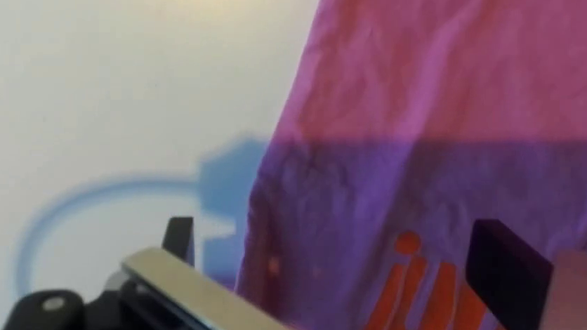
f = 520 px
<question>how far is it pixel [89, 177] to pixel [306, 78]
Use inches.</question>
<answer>4.5in.</answer>
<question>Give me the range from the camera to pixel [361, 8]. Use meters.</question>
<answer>0.223m.</answer>
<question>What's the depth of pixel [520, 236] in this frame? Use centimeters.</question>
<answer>24.8cm.</answer>
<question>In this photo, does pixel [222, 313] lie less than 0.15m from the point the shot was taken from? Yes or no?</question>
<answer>Yes.</answer>
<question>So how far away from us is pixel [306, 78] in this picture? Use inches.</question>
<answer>9.1in.</answer>
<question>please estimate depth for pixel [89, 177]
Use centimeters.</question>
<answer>24.3cm.</answer>
